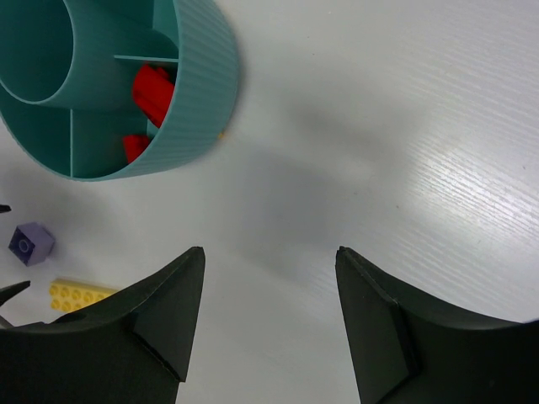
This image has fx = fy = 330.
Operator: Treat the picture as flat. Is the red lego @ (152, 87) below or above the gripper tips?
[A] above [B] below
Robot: A
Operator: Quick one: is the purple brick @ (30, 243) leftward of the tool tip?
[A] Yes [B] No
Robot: A
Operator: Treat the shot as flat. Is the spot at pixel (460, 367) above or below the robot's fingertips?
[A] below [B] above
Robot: A
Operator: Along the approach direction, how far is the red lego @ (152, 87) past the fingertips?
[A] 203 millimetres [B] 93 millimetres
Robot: B
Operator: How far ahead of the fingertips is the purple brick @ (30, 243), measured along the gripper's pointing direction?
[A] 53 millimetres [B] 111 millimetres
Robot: B
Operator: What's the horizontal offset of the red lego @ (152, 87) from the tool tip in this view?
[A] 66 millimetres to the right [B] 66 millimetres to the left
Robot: B
